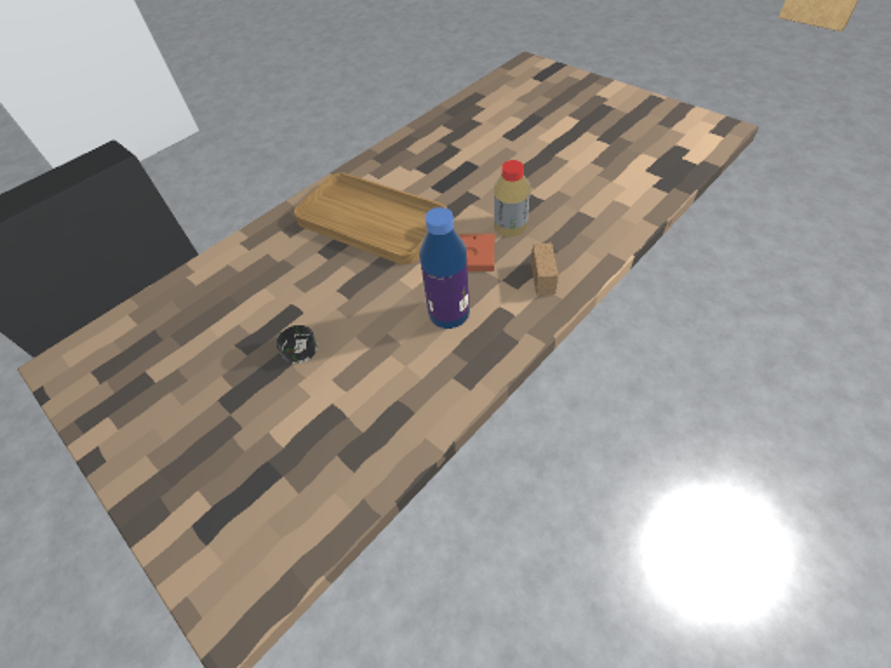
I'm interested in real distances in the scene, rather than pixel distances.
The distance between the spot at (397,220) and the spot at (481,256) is 0.160 meters.
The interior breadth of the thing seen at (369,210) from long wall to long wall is 0.116 meters.
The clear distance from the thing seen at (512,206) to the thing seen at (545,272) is 0.060 meters.
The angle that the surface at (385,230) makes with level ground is 0°.
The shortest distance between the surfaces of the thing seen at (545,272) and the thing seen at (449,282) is 0.092 meters.
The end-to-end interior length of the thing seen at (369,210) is 0.220 meters.
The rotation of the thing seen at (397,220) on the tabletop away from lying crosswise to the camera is 30°.
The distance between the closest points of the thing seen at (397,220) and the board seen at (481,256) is 0.027 meters.
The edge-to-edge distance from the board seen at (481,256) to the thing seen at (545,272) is 0.052 meters.
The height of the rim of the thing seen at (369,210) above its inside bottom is 0.016 meters.
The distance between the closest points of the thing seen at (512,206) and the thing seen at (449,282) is 0.138 meters.
